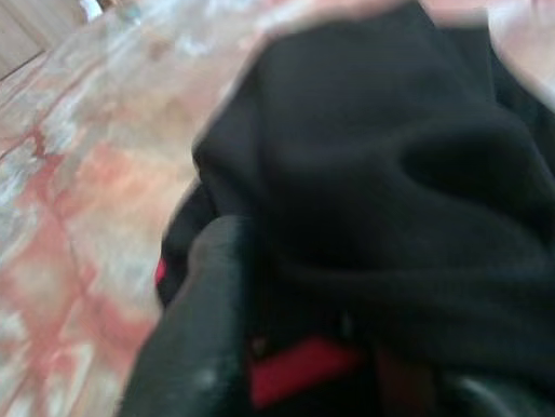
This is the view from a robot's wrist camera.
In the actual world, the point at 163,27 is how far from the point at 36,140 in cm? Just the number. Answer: 17.8
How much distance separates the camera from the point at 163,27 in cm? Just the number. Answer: 47.5
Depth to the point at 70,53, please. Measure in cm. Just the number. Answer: 63.8
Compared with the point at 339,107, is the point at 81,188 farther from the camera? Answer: Yes
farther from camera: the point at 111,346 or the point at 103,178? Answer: point at 103,178
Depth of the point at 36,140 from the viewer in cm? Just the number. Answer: 43.3
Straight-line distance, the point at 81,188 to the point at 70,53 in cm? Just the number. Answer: 42.3
